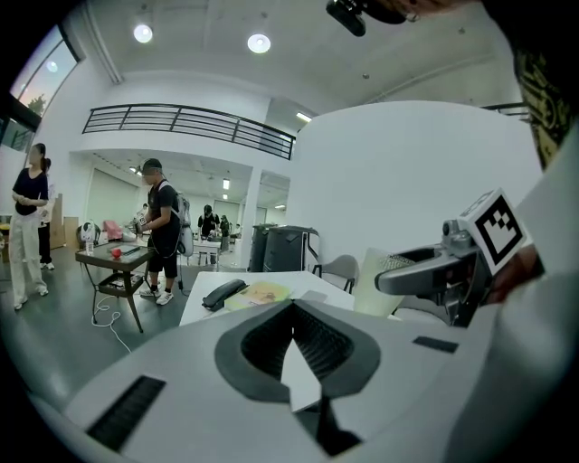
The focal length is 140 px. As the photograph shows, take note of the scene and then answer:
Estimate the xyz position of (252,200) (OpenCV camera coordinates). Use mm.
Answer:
(-839, -733, 2980)

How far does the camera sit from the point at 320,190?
7.356 ft

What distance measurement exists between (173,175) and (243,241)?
392.4 cm

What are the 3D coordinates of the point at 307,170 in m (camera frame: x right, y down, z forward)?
(0.354, -1.289, 2.664)

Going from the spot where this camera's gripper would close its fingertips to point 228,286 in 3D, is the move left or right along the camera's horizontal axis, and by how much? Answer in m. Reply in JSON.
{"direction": "left", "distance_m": 0.233}

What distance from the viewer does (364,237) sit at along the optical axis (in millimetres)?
1466

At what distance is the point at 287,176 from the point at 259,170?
0.723 meters

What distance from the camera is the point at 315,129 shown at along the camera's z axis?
255.1 cm

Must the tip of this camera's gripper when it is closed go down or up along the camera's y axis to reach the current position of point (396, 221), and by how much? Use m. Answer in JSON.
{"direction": "up", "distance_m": 0.169}

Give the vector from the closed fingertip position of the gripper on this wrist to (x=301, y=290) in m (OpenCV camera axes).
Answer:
(0.049, 0.229, 0.521)

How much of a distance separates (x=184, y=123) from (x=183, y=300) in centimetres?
371.7

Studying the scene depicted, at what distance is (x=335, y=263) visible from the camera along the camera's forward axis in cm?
162.8

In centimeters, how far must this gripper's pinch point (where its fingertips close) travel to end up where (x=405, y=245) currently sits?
143.9

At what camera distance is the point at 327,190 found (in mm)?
2101

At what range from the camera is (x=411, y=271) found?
4.39 inches

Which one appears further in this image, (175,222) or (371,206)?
(371,206)

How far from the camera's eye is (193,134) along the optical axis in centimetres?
225.9

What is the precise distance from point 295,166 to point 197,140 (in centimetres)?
234.5

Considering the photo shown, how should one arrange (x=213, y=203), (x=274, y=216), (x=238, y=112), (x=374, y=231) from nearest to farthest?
(x=374, y=231) → (x=238, y=112) → (x=213, y=203) → (x=274, y=216)

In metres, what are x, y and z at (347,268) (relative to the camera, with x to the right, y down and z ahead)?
(0.668, 0.412, 1.483)

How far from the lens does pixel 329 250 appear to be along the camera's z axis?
1913 mm

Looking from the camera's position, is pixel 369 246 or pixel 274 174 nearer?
pixel 369 246

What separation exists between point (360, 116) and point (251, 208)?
2685mm

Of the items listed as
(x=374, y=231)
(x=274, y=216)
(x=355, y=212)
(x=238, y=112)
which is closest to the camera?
(x=374, y=231)

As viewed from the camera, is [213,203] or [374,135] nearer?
[374,135]

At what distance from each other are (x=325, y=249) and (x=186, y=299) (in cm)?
202.6

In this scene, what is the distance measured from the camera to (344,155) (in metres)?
1.821
